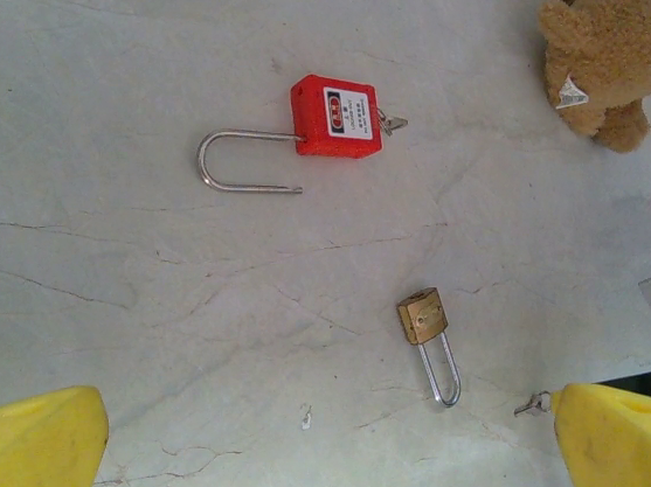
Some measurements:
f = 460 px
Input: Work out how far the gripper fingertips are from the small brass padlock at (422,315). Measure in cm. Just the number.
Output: 18.9
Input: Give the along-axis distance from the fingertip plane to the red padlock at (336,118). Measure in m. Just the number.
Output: 0.178
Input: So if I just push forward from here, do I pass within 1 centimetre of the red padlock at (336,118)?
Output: no
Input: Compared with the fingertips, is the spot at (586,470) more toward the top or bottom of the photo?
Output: bottom
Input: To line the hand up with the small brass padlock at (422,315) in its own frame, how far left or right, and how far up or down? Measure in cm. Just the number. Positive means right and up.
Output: [5.7, -8.9]
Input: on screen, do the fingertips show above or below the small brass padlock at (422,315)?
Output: below
